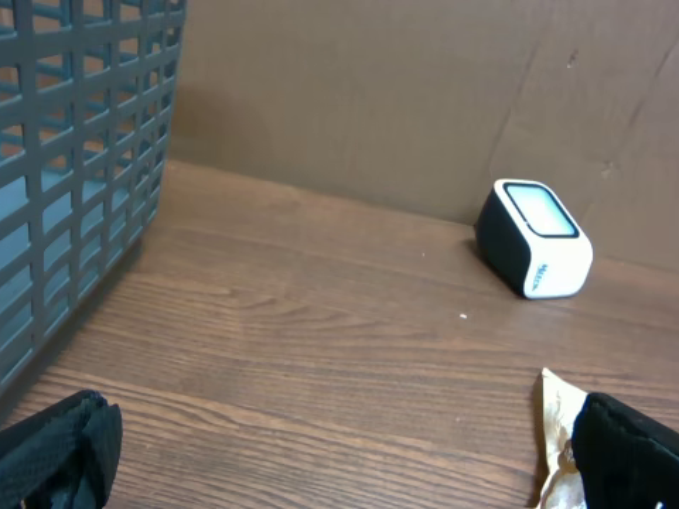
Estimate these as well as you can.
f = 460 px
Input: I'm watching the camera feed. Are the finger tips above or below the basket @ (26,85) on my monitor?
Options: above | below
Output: below
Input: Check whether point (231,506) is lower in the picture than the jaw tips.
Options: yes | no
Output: yes
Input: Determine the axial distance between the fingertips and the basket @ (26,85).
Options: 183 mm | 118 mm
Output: 118 mm
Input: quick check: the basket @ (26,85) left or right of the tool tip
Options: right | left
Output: left
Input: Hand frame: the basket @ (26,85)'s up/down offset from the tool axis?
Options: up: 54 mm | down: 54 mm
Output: up: 54 mm
